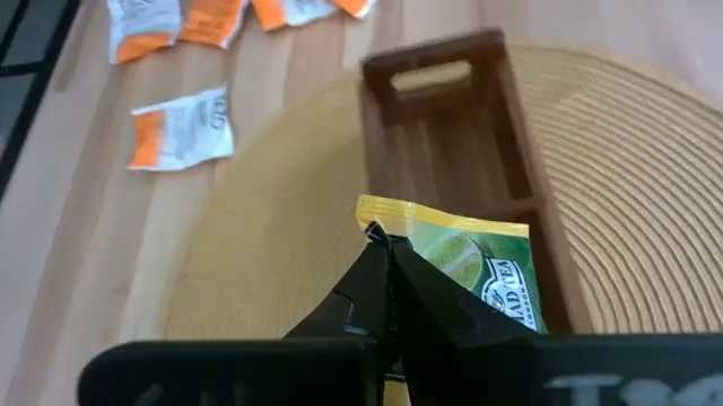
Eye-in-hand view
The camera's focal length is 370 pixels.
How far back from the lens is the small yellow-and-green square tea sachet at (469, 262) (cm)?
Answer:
11.7 cm
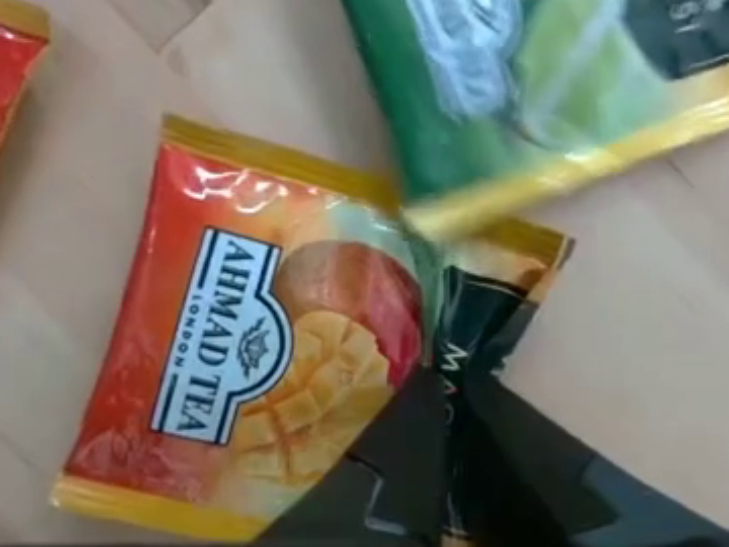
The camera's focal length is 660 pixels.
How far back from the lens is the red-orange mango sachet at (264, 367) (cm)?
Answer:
10.3 cm
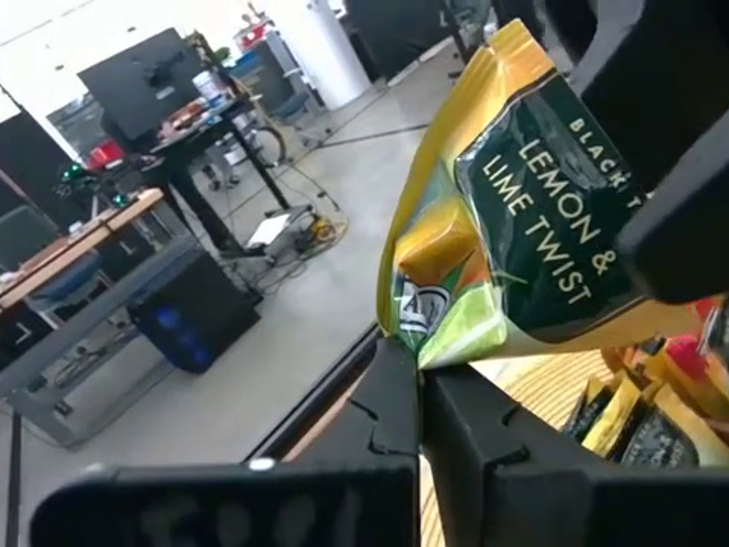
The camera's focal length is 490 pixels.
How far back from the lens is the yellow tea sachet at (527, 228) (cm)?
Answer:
8.2 cm
